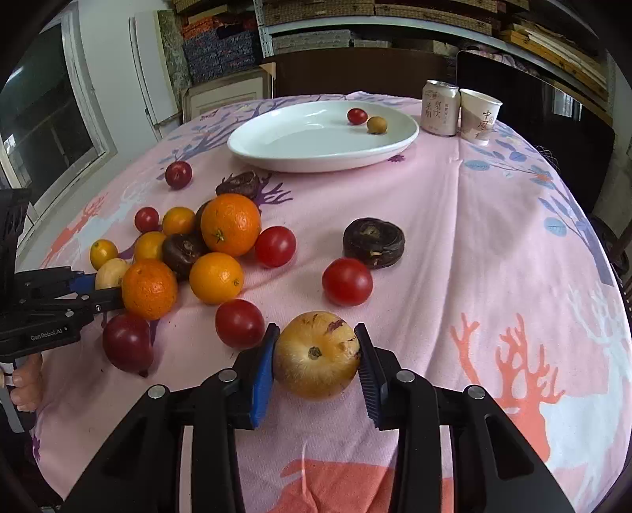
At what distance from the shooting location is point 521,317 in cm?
12.2

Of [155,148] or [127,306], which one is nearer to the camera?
[127,306]

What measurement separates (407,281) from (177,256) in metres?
0.164

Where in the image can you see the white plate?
(253, 152)

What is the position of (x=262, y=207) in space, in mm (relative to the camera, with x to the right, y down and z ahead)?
(-52, -58, 221)

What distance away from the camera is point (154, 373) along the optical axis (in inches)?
5.04

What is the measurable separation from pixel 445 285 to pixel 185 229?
209 millimetres

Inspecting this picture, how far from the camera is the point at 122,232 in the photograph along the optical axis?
241 mm

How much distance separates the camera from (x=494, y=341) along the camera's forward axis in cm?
11.8

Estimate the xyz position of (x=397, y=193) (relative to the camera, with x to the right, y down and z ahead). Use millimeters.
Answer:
(77, -73, 217)

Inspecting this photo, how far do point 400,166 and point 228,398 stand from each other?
0.271 meters

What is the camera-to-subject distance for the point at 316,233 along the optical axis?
0.634 feet

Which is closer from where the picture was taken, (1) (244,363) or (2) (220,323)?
(1) (244,363)

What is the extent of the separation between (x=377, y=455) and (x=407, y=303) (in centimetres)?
9.2

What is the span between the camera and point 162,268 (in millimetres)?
147

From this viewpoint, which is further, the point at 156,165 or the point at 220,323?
the point at 156,165

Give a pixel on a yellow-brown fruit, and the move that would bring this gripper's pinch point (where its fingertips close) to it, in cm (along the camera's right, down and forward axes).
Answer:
(317,354), offset (-0.1, -0.2, -3.4)

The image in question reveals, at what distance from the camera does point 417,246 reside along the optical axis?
17.3cm

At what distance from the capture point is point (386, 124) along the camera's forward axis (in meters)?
0.289

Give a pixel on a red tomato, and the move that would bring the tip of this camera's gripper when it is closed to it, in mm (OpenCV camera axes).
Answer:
(240, 324), offset (-42, -7, -6)
